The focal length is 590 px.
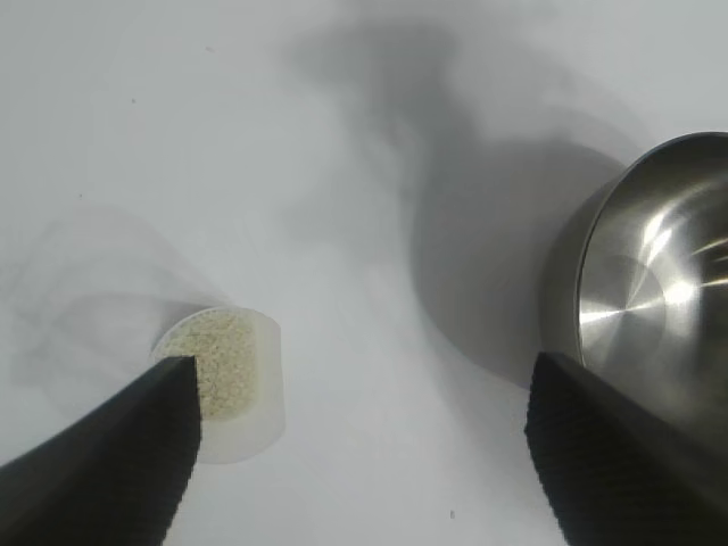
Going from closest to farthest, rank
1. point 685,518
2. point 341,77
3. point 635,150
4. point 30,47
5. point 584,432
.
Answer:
point 685,518, point 584,432, point 30,47, point 341,77, point 635,150

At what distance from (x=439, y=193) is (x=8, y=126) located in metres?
0.26

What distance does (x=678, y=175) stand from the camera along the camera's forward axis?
1.240 ft

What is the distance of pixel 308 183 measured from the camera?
370 mm

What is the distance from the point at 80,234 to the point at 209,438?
0.14 metres

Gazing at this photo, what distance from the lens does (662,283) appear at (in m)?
0.42

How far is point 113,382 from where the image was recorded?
33.3 cm

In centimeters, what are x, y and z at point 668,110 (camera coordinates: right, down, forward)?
(22.7, -11.3, 45.2)

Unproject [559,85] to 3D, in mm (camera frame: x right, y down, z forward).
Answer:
(135, -124, 426)

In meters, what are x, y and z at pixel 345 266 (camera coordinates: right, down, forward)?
(-0.017, 0.005, 0.374)

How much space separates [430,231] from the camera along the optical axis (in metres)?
0.39

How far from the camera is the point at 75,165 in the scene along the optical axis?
0.33 metres

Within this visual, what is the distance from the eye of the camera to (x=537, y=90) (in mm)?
420

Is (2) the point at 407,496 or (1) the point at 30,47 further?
(2) the point at 407,496

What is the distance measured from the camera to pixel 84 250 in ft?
1.09

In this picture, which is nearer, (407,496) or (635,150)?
(407,496)

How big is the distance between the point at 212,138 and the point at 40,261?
11.7 centimetres

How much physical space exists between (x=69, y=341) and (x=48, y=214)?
2.81 inches

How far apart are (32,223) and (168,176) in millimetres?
76

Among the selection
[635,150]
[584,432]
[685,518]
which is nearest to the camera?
[685,518]

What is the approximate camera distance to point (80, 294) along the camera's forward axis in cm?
33.0

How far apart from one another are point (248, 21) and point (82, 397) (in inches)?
9.49
